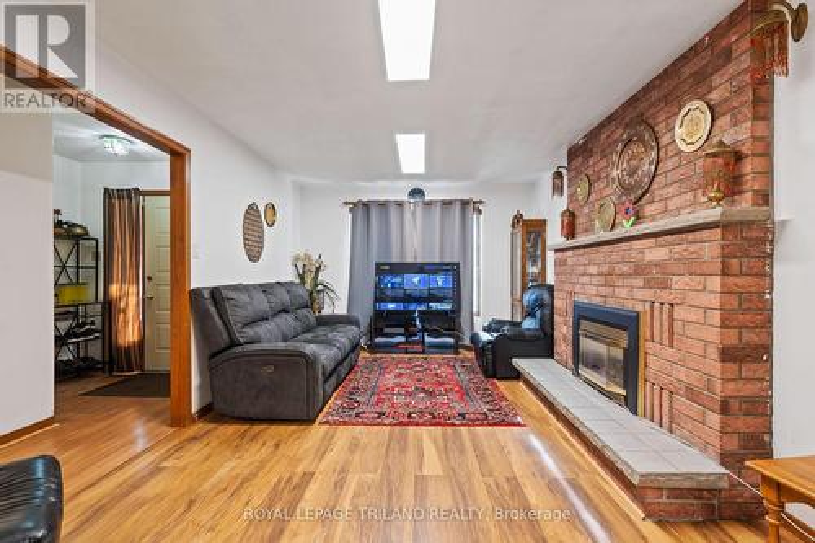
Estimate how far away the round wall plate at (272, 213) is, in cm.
467.4
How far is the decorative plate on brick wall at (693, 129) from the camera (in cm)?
215.6
